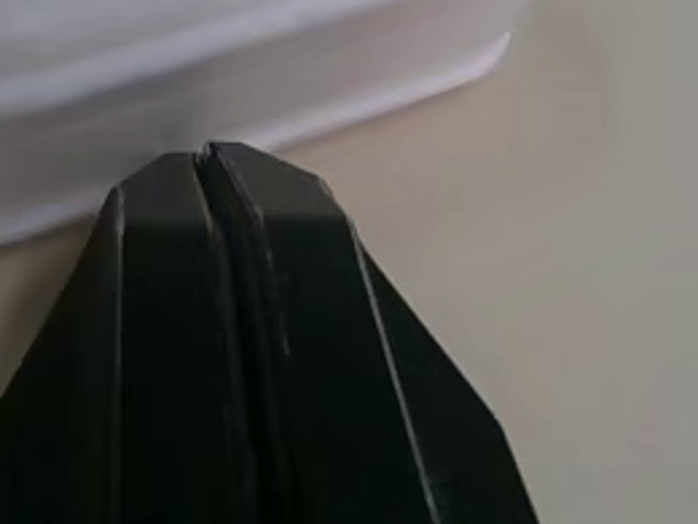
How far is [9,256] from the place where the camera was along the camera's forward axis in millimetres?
95

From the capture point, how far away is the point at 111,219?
7.2 centimetres

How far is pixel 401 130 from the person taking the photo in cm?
12.1

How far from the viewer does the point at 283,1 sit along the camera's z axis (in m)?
0.086

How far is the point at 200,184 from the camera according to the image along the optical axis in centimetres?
7.9

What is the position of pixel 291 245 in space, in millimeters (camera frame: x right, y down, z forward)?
(-4, -1, 71)

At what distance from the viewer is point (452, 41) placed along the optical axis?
0.359 ft

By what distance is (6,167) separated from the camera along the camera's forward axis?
0.269 ft

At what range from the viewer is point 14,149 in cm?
8.0

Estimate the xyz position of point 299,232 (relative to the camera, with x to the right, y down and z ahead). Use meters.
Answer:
(-0.003, -0.002, 0.072)

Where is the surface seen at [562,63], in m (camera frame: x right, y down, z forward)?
(0.025, -0.024, 0.134)

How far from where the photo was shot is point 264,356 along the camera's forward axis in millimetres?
65
